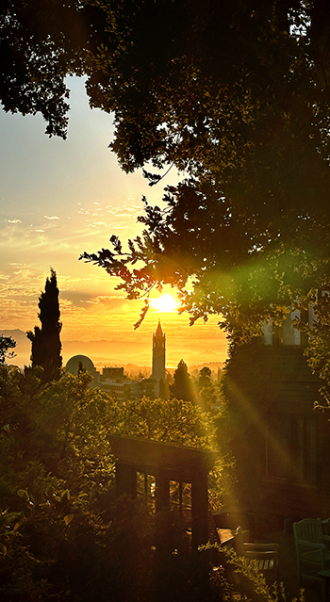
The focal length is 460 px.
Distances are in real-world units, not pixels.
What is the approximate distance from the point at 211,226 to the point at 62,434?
11.0 m

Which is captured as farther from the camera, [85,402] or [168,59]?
[85,402]

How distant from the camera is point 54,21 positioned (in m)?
7.59

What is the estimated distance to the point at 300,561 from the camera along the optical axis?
9.87m

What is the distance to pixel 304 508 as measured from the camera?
15.4 metres

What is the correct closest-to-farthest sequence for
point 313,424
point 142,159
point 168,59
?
point 168,59 < point 142,159 < point 313,424

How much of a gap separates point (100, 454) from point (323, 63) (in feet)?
44.8

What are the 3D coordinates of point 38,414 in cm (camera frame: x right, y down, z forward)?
(-433, 387, 1556)

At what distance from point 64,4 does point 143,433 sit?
55.4 ft

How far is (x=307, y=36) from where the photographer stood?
6152 mm

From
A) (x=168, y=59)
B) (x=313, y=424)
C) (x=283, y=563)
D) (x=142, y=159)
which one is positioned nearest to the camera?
(x=168, y=59)

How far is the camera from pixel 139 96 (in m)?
7.40

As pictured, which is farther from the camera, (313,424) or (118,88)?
(313,424)

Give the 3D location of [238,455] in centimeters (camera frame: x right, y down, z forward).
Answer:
(274, 579, 1705)

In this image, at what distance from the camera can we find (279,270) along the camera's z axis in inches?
290

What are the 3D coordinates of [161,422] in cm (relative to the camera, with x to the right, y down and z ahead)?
(-15, 562, 2103)

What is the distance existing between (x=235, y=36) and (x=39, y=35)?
3.63 metres

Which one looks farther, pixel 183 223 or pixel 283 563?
pixel 283 563

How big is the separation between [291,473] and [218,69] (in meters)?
13.7

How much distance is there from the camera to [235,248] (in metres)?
7.16

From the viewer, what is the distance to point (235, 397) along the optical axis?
1767 cm

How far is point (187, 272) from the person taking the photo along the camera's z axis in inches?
294

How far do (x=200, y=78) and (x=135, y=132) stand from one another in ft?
5.06
